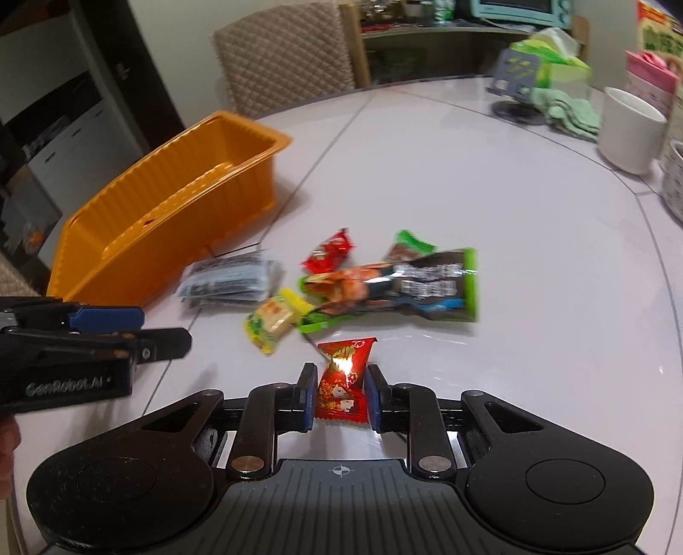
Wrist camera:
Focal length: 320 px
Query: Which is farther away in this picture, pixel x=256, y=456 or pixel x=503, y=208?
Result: pixel x=503, y=208
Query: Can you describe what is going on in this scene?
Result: A black gripper is holding a small red packet over a white table, with several other colourful wrapped items lying just behind it. An orange basket sits on the left, and another black device is partly in view at the left edge. A chair, a white mug and some household items are in the background.
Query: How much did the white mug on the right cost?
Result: I can't tell the mug's price from a photo.
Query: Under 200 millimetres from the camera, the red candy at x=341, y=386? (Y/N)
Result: Y
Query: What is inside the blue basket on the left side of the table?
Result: The basket is orange, not blue.
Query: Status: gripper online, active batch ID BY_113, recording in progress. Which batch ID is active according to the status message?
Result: BY_113
